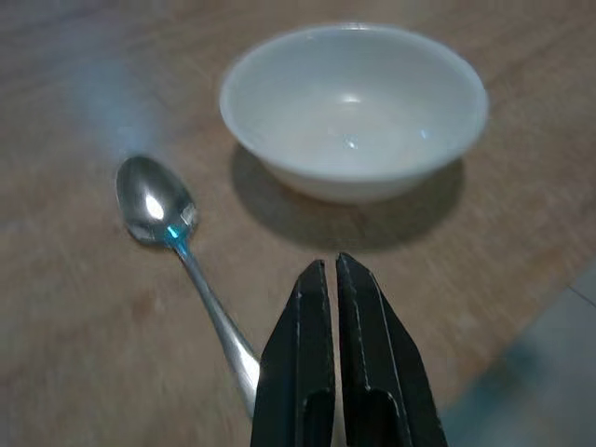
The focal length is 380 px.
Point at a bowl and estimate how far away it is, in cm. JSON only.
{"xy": [352, 111], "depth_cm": 24.3}
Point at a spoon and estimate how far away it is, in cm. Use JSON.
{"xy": [158, 209], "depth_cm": 19.8}
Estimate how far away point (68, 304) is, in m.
0.176
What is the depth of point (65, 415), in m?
0.147
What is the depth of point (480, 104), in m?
0.200
